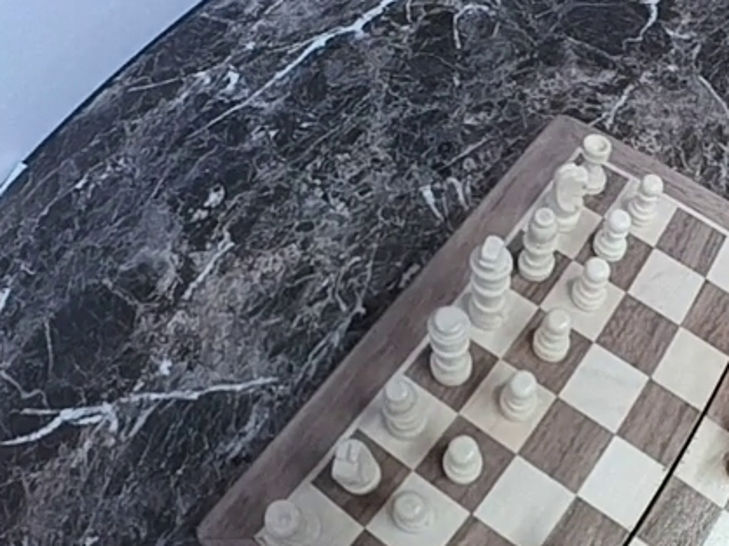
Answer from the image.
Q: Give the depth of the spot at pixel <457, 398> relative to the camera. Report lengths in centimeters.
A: 24.6 cm.
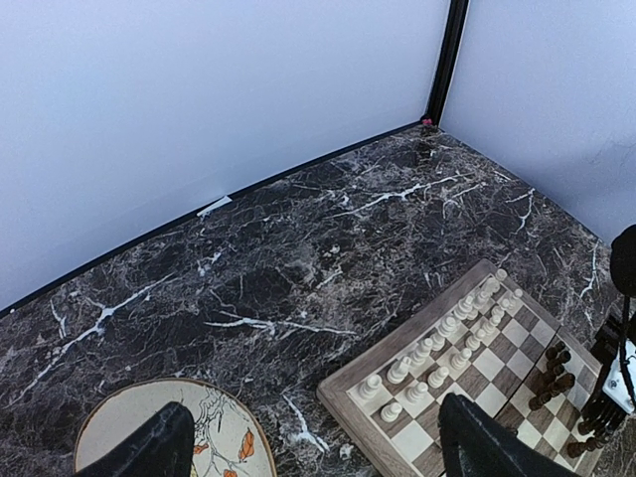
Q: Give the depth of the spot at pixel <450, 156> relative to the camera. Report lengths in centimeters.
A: 64.8 cm.
